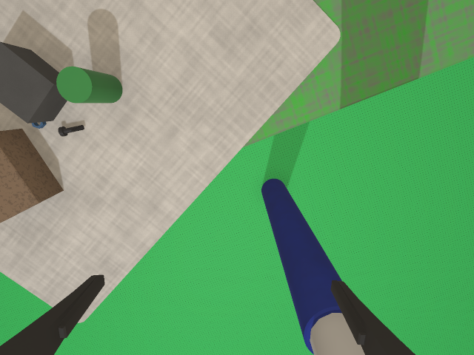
[INFO] wrist-cam TCP alignment to the cylinder at [88, 86]: 129 millimetres to the left; 86 millimetres up
[INFO] tip-to-nut at [38, 126] offset: 227 millimetres to the left; 43 millimetres up; 244 millimetres forward
[INFO] claw tip to the box at [22, 174] distance: 306 millimetres
